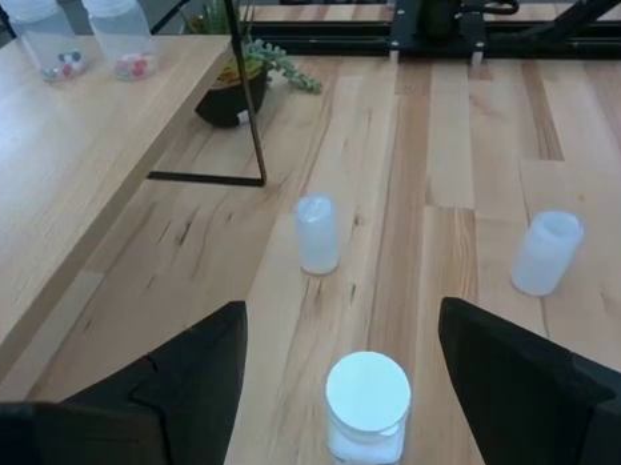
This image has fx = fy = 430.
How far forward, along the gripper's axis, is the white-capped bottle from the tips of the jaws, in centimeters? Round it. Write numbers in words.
six centimetres
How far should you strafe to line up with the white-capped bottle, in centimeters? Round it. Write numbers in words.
two centimetres to the right
